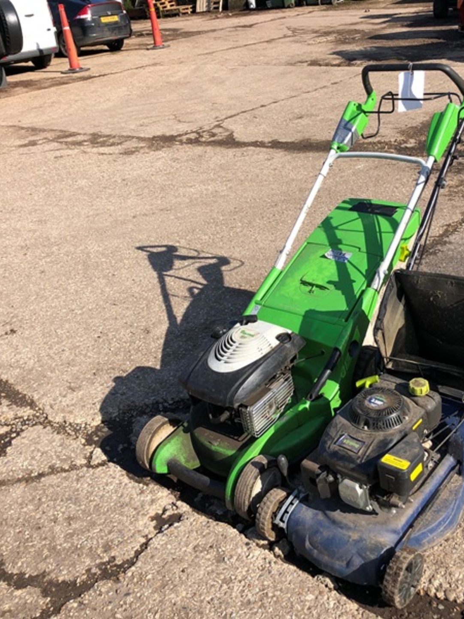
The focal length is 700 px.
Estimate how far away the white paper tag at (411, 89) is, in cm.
395.3
